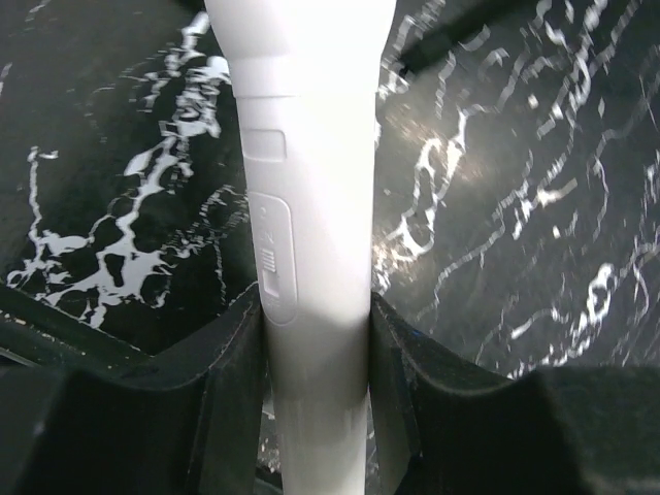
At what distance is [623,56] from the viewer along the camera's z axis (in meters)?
0.29

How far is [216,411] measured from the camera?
7.2 centimetres

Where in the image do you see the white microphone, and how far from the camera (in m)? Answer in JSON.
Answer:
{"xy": [309, 206], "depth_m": 0.098}

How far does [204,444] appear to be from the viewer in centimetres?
6.5

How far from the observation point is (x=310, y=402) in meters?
0.12

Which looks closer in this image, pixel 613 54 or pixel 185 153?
pixel 185 153

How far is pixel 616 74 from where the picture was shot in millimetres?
285

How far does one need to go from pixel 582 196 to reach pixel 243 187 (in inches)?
9.30

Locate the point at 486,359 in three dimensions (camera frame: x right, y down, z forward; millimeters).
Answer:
(110, 73, 271)

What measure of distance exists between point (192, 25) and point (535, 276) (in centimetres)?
26.3

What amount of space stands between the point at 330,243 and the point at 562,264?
24.6 centimetres

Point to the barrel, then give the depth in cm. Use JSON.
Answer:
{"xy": [315, 340], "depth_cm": 11.5}

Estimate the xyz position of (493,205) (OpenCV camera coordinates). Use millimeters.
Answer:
(112, -30, 264)

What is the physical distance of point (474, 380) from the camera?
70 millimetres

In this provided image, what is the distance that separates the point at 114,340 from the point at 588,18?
0.36 metres

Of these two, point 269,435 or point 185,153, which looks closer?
point 185,153

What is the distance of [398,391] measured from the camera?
0.276ft

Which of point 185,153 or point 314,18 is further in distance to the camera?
point 185,153

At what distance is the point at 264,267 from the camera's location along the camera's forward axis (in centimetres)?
11.3
